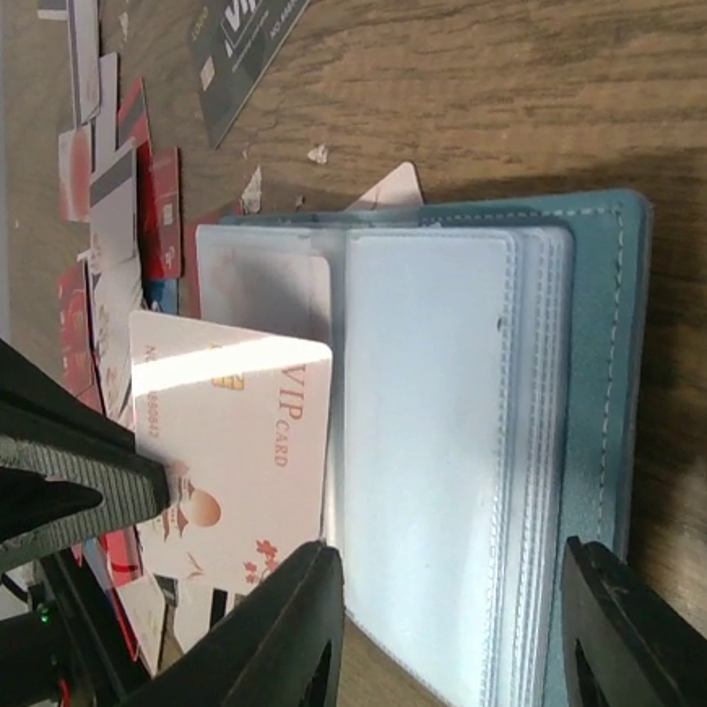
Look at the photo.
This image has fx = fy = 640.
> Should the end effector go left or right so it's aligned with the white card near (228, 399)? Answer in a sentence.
Pretty sure it's left.
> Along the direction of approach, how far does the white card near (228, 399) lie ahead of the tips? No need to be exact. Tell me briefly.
About 6 centimetres.
